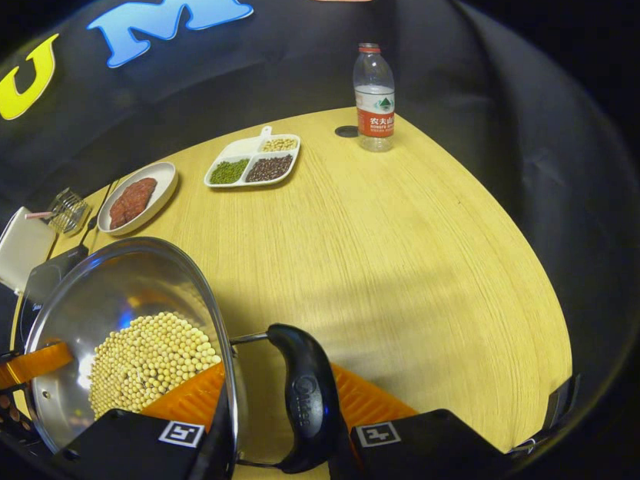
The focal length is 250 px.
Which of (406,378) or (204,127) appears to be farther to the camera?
(204,127)

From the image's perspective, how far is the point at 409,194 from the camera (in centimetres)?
32.0

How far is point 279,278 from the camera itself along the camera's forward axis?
0.861 ft

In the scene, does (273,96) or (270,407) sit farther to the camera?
(273,96)

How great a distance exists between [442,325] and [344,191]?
0.748 ft

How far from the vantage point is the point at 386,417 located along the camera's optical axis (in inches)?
2.74

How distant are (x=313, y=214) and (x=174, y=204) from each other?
10.43 inches

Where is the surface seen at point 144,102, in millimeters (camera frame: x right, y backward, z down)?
(-391, -386, -395)

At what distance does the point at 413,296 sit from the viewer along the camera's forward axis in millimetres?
229

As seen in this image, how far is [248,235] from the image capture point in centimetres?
30.9

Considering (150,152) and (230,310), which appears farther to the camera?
(150,152)

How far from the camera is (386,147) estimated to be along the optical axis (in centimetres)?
38.5

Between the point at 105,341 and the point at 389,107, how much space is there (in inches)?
19.90

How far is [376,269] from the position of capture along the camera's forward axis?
0.255 metres

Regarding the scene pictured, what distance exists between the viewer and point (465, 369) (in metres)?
0.173

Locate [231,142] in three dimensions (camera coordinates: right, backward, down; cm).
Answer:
(-19.0, -49.6, -25.8)

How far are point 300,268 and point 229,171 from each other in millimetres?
251

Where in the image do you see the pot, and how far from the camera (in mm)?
(124,323), 171 mm
